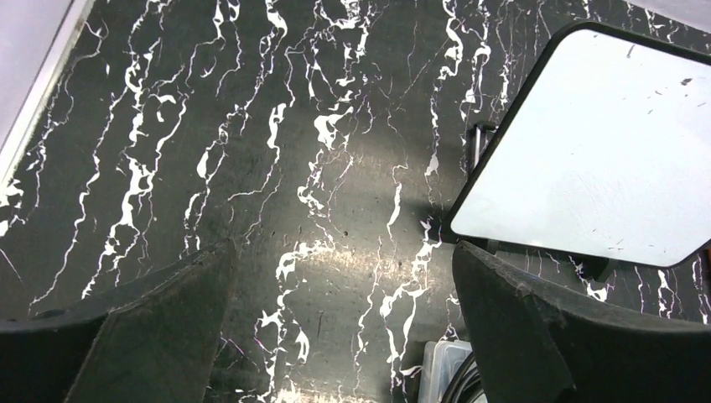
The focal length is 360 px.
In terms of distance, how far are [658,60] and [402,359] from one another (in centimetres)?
31.6

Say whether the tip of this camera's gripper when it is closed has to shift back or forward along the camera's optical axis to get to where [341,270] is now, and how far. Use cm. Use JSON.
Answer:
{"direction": "forward", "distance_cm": 20.6}

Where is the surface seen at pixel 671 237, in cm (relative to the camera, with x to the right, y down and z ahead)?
(34.2, 3.4, 37.9)

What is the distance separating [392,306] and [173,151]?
261 mm

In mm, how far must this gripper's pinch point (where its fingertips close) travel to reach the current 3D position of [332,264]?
210

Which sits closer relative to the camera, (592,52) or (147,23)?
(592,52)

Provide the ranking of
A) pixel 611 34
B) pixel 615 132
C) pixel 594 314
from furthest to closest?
pixel 615 132
pixel 611 34
pixel 594 314

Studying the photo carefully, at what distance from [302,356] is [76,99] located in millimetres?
319

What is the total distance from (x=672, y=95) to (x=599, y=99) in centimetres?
5.6

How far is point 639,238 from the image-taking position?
380 mm

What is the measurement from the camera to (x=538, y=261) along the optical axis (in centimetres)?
40.9

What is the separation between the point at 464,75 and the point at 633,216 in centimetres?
24.0

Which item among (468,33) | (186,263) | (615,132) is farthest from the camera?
(468,33)

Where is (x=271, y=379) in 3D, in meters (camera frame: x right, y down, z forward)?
(-0.069, 0.154, 0.319)

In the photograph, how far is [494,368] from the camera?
10.7cm

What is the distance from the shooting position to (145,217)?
0.326 m

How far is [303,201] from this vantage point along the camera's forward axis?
0.364 meters

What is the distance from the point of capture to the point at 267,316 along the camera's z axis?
33.0 cm

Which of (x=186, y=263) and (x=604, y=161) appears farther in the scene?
(x=604, y=161)

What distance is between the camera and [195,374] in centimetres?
11.0

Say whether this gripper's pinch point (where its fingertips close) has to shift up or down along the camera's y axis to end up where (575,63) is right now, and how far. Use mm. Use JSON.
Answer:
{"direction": "up", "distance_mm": 117}

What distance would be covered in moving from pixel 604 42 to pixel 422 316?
0.272 metres

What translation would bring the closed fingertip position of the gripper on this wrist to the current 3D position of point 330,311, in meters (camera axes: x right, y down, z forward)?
(-0.015, 0.084, 0.195)

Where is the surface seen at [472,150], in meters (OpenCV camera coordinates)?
(0.145, -0.064, 0.424)

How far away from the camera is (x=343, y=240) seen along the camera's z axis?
36.3 cm

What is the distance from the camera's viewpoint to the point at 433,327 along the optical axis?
0.363m

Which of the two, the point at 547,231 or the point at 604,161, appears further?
the point at 547,231
